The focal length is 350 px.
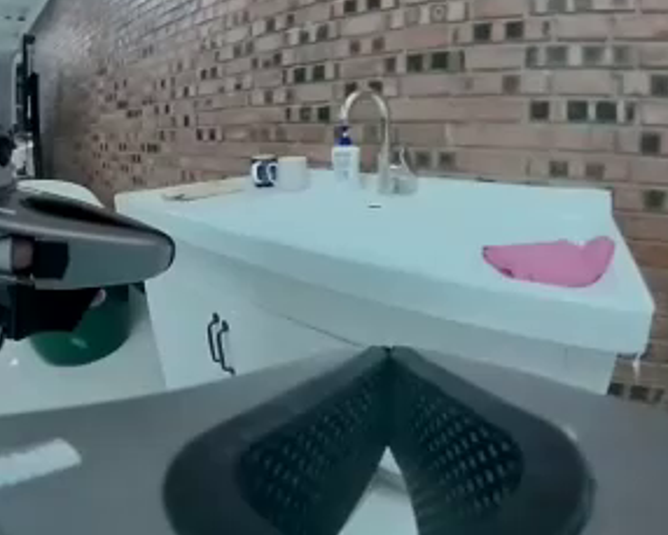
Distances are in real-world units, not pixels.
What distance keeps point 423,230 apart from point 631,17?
2.027 ft

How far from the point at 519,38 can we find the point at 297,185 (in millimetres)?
688

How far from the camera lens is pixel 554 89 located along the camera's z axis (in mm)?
580

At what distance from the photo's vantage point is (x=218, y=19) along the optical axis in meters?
1.098

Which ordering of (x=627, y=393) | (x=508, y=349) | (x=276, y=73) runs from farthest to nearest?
(x=276, y=73), (x=627, y=393), (x=508, y=349)

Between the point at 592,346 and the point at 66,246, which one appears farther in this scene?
the point at 592,346

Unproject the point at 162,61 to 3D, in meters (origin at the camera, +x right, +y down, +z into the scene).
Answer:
(-0.825, -0.884, 1.388)

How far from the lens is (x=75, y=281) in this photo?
6.84 inches

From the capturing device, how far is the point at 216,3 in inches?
42.68

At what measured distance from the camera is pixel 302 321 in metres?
0.555

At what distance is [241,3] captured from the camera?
1.007 meters

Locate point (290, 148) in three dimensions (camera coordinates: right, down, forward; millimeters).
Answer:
(-142, -365, 1066)

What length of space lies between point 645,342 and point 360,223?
0.479 metres

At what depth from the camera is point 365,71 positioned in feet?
2.711

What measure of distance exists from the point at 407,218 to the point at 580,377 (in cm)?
41.5

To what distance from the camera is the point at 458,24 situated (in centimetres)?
64.3

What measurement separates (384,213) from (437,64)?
39.0 centimetres

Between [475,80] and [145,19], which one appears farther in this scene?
[145,19]

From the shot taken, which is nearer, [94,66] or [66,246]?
[66,246]

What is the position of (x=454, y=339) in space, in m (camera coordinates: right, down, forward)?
(0.134, 0.087, 0.399)

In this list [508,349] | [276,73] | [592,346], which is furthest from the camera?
[276,73]

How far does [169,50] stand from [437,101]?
1289 mm

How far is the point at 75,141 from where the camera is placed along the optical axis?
2.403 meters
